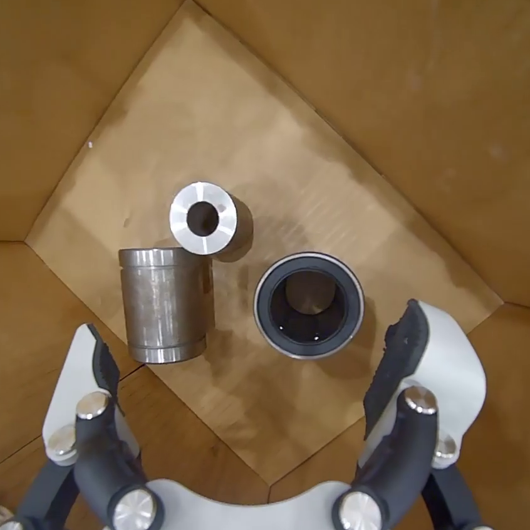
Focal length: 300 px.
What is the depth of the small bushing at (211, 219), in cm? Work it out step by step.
Real size ≈ 3.7 cm
Edges: (189, 251), (229, 194)
Size in the image = √((229 − 189)² + (251 − 194)²) = 70 px
Depth = focal length × real size / size in the image = 300 × 3.7 / 70 = 15.9 cm
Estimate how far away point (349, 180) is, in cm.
18.7
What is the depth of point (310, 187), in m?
0.19
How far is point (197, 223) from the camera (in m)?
0.17
